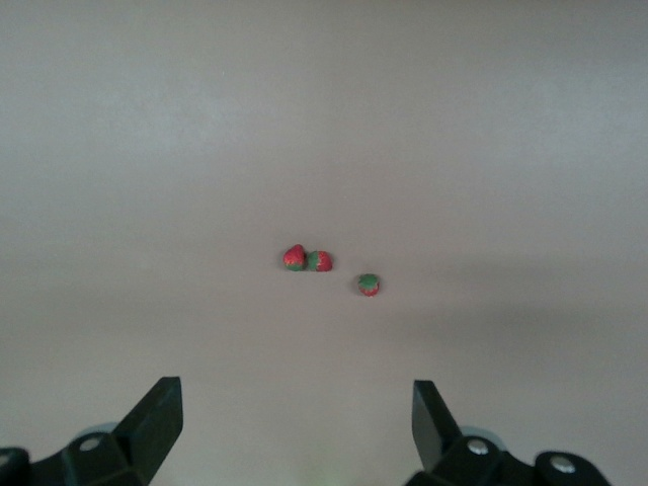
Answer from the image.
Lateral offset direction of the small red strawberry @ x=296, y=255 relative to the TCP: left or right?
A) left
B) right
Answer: A
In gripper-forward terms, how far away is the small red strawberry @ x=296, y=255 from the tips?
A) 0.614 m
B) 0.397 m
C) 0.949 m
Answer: B
